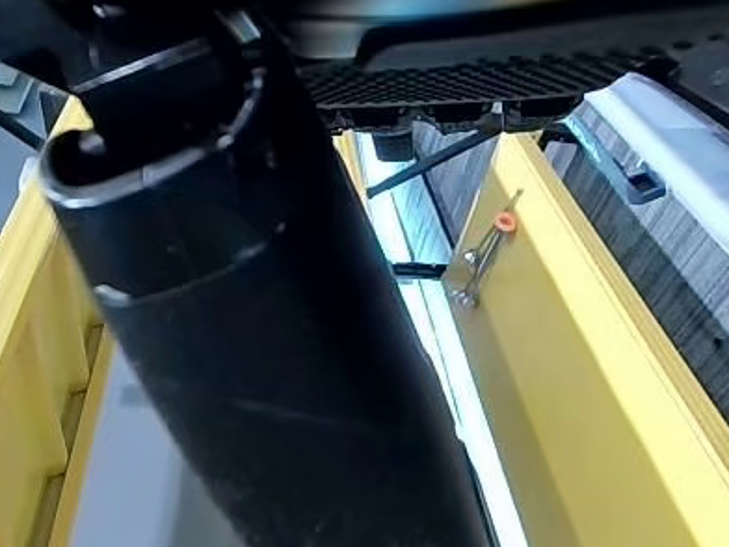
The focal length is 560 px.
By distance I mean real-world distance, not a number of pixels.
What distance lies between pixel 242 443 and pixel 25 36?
0.06m

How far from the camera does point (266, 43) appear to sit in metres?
0.06

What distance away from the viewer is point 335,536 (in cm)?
8.9

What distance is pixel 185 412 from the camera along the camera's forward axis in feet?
0.26

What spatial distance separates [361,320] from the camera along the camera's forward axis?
0.270ft

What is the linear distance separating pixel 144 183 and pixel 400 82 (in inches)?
1.43

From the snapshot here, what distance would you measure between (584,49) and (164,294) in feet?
0.19

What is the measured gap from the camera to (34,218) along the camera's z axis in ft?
2.20

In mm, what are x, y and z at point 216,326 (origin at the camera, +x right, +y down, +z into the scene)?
(-19, 7, 74)

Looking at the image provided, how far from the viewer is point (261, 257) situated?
7.1cm

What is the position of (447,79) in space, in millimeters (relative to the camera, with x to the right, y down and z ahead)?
(11, -26, 74)

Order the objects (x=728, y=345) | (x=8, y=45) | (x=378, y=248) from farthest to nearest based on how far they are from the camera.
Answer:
(x=728, y=345), (x=378, y=248), (x=8, y=45)

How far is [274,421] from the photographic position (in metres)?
0.08

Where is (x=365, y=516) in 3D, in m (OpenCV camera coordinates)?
(0.000, 0.037, 0.088)

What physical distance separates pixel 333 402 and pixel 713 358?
996mm

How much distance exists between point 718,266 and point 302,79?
100.1 cm

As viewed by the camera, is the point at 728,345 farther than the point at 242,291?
Yes

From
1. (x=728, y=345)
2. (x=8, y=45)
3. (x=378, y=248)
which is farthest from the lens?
(x=728, y=345)

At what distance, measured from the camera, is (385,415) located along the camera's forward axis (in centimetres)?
8.7

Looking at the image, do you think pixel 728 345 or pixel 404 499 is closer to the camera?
pixel 404 499

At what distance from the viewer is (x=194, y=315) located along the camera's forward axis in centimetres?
7.3
